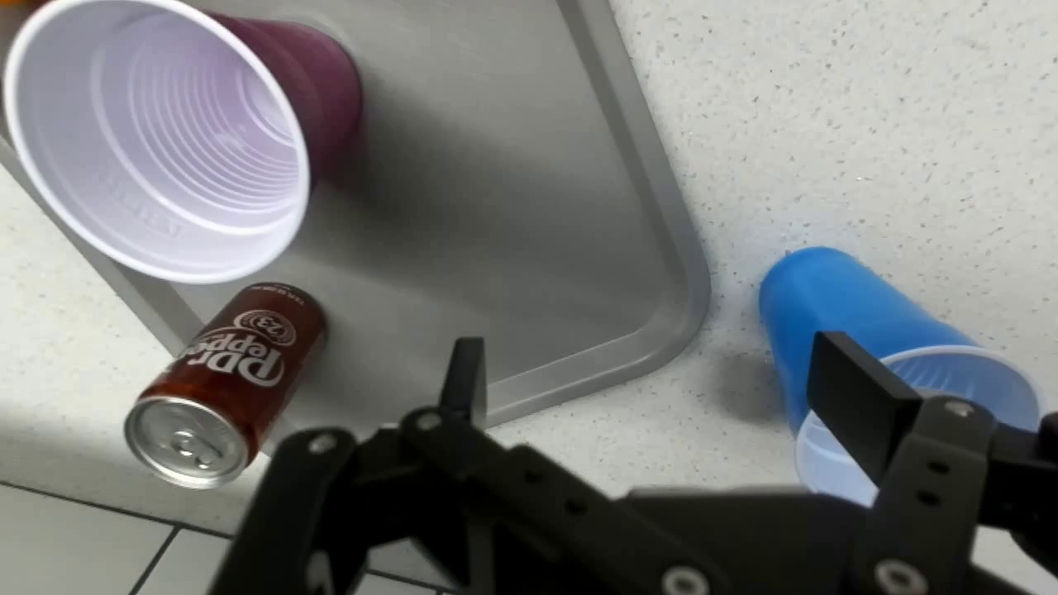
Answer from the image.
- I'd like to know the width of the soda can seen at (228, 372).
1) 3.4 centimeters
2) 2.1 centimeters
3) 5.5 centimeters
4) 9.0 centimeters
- 3)
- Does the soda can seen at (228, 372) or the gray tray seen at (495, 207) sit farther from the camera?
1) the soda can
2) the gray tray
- 2)
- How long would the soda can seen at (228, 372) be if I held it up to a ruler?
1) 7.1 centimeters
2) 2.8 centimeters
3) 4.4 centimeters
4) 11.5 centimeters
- 4)
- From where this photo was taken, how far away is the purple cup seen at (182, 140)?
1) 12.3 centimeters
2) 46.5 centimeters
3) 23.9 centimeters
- 3)
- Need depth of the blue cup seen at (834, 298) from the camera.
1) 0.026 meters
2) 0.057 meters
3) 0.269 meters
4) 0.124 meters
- 3)
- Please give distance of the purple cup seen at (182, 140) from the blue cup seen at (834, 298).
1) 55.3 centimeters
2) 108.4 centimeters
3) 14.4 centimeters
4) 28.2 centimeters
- 4)
